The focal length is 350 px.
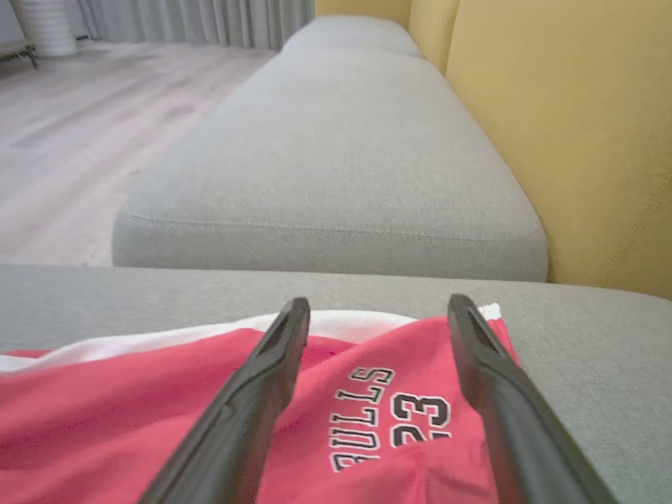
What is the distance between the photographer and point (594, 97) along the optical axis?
0.402 metres

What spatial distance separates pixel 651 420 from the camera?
181mm

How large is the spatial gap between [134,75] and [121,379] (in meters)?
2.632

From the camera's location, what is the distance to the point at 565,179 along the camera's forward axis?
1.451ft

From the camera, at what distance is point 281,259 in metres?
0.418

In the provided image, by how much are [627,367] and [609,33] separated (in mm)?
401

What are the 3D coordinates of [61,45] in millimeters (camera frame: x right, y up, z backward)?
(-1844, 1387, -2574)

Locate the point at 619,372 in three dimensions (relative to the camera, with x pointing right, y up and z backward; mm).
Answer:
(192, -81, -212)

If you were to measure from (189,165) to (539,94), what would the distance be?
0.530 meters

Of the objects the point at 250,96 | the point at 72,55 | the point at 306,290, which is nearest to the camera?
the point at 306,290

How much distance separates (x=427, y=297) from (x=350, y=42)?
136.0 centimetres

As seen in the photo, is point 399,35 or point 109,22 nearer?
point 399,35

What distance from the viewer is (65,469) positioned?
13.5cm

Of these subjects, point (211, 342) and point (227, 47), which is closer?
point (211, 342)

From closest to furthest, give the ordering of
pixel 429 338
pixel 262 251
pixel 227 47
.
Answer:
pixel 429 338
pixel 262 251
pixel 227 47

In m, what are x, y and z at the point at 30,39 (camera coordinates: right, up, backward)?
(-1.837, 1.282, -2.299)

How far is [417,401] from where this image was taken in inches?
7.12

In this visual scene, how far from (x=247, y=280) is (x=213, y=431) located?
230mm

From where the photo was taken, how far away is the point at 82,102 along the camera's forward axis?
1.852 metres

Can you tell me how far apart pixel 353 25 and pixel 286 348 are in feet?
6.674

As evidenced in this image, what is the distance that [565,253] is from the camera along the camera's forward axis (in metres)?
0.429

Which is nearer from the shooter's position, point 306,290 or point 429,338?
point 429,338

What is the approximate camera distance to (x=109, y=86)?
6.813 ft
